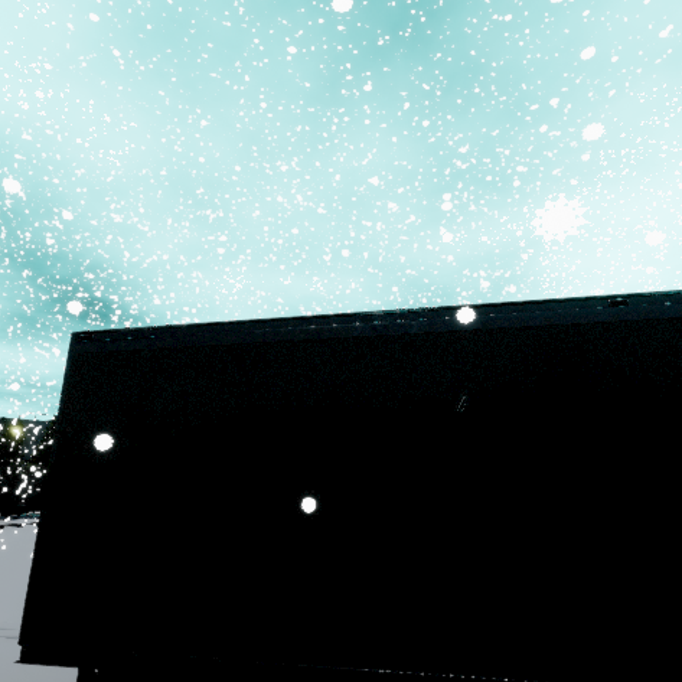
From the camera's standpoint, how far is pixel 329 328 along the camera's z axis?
4.08 metres

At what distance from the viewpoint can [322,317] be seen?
13.7ft

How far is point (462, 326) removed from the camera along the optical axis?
390 centimetres

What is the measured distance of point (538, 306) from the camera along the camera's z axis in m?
3.91

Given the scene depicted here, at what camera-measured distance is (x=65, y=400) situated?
4283mm

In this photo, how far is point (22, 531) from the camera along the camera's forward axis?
31.8 metres

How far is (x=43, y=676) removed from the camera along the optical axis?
5400 mm

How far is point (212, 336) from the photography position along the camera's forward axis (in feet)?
13.9

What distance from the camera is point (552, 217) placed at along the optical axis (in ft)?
5.92
